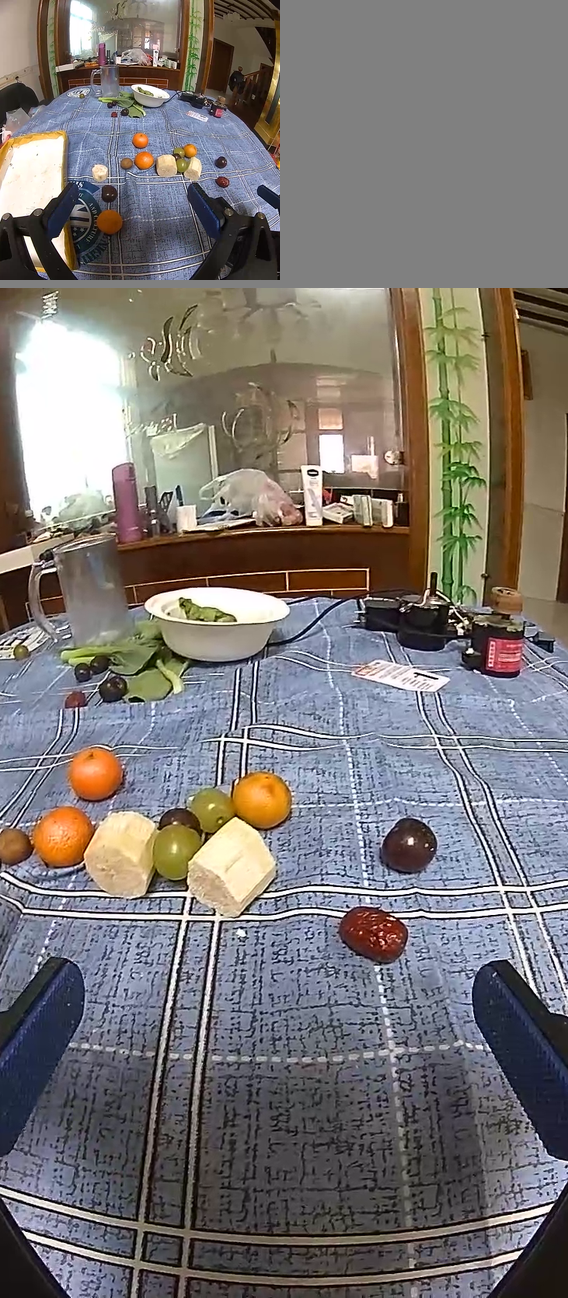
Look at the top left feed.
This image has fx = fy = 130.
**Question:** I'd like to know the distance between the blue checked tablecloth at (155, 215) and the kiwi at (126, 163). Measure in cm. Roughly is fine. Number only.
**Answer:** 11

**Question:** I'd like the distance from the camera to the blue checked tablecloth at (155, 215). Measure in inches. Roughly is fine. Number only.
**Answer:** 7

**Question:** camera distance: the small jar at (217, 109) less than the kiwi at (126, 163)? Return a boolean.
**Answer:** False

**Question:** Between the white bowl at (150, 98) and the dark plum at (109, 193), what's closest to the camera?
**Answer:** dark plum

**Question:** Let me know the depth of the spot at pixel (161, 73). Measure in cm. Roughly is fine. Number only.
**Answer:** 107

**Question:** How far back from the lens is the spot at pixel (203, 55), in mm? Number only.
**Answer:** 1017

